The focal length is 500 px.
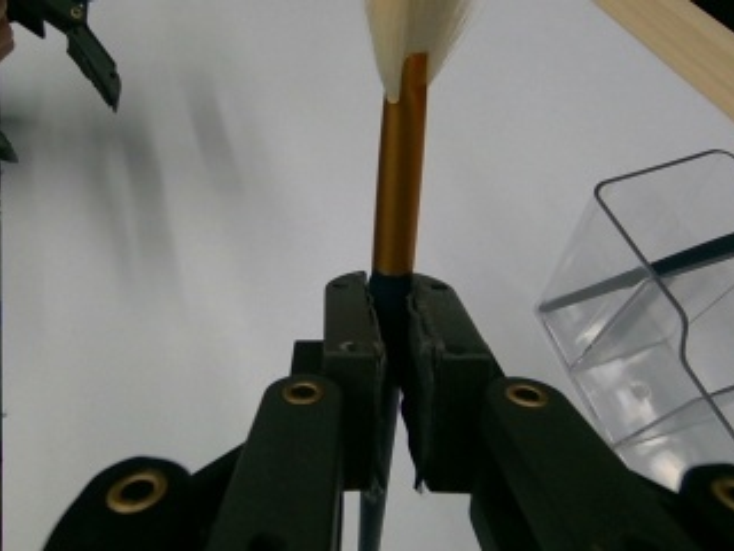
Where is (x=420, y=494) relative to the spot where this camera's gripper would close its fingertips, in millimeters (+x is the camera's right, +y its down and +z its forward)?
(24, 99, 128)

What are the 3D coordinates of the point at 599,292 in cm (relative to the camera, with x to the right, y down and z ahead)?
(10.0, 0.7, 22.2)

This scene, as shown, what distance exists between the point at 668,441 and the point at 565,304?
7.7 centimetres

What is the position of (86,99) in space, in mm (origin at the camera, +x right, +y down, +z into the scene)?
(-239, -149, 407)

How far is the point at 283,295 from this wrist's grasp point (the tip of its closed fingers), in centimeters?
19.6

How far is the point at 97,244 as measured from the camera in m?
0.329

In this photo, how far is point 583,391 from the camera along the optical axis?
263 mm

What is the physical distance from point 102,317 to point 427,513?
0.221 m

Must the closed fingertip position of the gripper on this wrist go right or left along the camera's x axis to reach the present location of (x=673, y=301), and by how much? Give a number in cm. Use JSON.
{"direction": "right", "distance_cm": 10.4}

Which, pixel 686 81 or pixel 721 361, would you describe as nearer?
pixel 721 361

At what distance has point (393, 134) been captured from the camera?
0.279 ft

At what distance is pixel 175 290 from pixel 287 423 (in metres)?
0.267

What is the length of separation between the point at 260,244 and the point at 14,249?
17.7cm

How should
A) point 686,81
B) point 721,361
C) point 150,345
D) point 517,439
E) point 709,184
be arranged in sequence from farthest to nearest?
point 686,81 > point 150,345 > point 721,361 > point 709,184 > point 517,439

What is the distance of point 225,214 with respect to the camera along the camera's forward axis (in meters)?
0.336

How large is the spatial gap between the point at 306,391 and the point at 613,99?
0.383 metres

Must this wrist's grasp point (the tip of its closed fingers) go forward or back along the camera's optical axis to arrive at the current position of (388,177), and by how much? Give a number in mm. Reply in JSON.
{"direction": "back", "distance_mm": 25}

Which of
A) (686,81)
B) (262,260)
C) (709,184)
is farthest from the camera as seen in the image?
(686,81)

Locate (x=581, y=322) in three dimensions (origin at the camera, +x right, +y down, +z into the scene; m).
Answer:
(0.102, 0.022, 0.245)

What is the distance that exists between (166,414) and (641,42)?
47.3cm

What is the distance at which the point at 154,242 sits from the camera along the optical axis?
1.073 feet

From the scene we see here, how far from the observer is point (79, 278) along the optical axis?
0.315m

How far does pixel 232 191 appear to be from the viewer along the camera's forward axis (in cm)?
34.6

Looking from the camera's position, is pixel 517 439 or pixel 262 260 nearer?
pixel 517 439

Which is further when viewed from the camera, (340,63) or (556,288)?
(340,63)

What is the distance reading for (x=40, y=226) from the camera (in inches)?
13.39

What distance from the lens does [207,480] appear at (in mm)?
62
